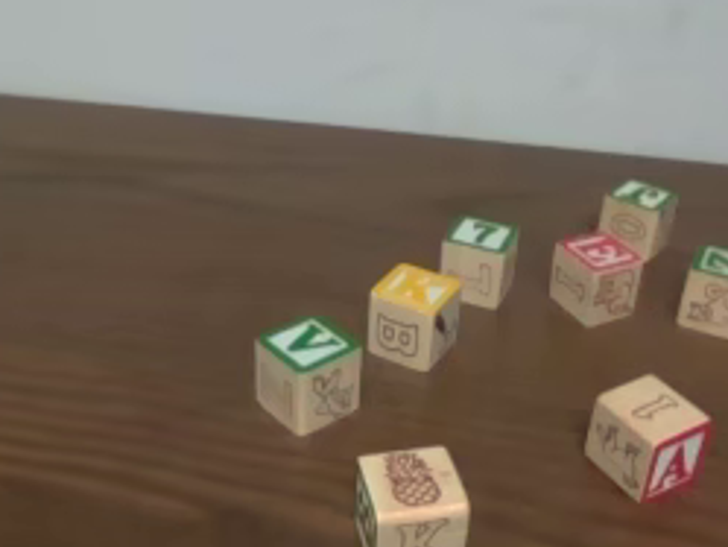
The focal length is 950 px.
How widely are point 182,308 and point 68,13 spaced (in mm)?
288

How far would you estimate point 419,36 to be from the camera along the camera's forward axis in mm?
598

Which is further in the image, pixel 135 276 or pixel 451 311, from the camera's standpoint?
pixel 135 276

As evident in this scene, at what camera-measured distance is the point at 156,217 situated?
509 millimetres

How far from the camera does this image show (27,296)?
439mm

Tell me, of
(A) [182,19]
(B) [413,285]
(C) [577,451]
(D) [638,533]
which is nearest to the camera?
(D) [638,533]

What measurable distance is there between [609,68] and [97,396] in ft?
1.240

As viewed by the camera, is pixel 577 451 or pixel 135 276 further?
pixel 135 276

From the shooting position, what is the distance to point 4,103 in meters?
0.637

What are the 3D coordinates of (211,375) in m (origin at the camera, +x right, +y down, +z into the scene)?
(-0.063, 0.042, 0.395)

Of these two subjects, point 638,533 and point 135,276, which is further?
point 135,276

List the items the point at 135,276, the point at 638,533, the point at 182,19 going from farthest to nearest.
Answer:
the point at 182,19 → the point at 135,276 → the point at 638,533

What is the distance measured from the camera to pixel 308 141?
605 millimetres

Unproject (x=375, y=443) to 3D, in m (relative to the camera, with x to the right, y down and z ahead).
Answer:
(0.005, 0.065, 0.363)

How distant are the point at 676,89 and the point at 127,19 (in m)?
0.355

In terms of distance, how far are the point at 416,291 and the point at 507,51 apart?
0.830ft

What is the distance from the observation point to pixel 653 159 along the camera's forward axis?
0.608m

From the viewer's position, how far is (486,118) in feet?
2.031

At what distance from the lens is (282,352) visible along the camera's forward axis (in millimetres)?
358

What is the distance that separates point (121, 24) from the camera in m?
0.626

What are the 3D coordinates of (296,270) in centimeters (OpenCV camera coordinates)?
(-3.3, -0.1, 46.9)

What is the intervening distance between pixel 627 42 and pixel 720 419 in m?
0.283

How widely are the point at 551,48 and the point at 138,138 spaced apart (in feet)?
0.864
